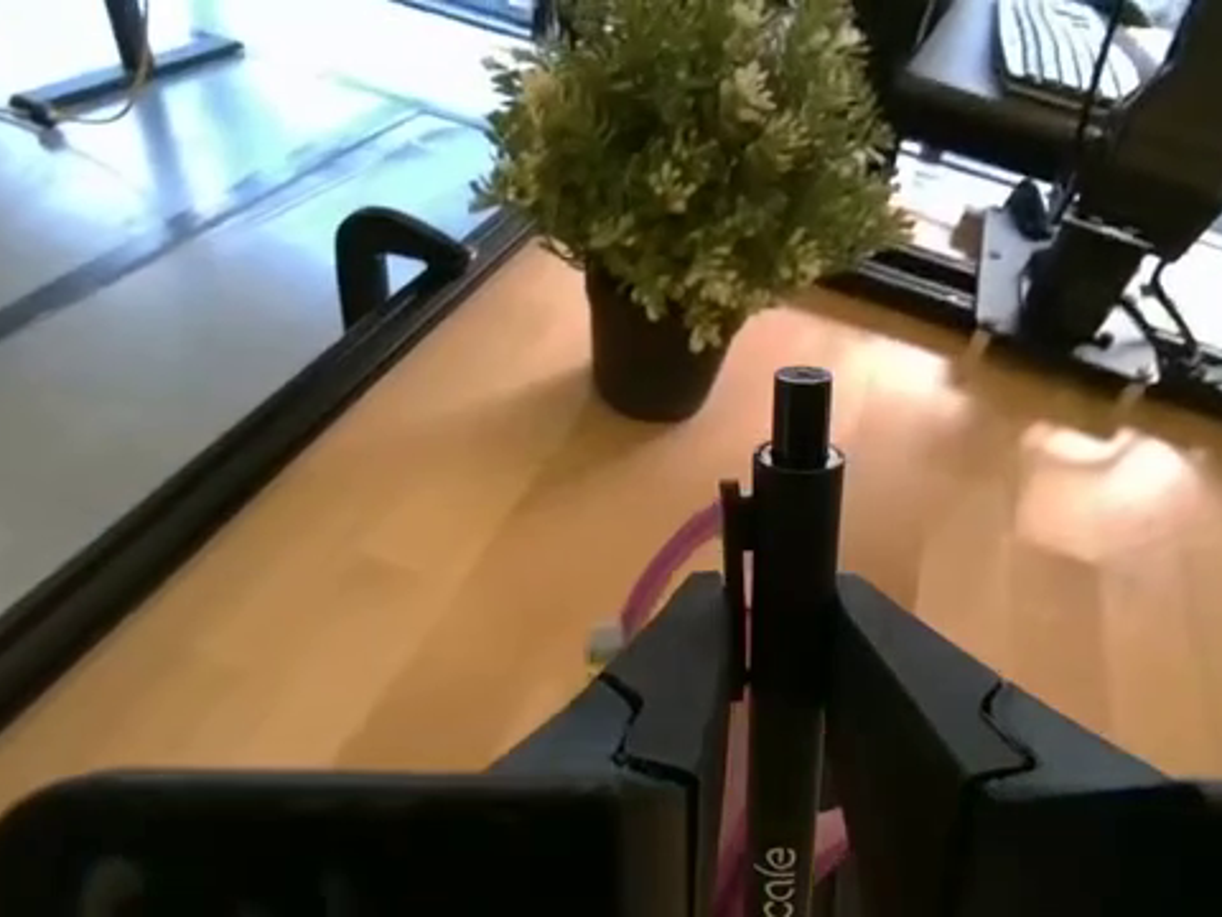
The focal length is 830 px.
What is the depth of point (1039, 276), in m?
0.555
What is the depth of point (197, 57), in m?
2.558
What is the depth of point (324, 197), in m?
2.152
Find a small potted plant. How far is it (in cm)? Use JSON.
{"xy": [688, 136], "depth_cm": 31.4}
